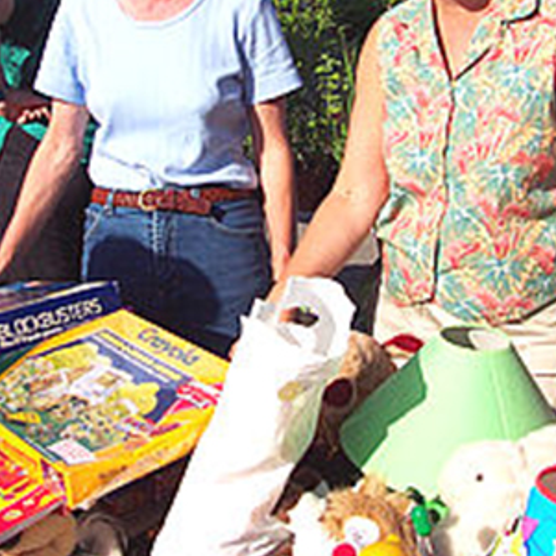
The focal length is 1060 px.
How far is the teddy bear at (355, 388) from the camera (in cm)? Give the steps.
Endpoints: (372, 336), (318, 449)
True size ≈ 20.4 cm
Apparent size = √((372 − 318)² + (449 − 336)²) = 125 px
Depth = focal length × true size / apparent size = 1060 × 20.4 / 125 = 173.0 cm
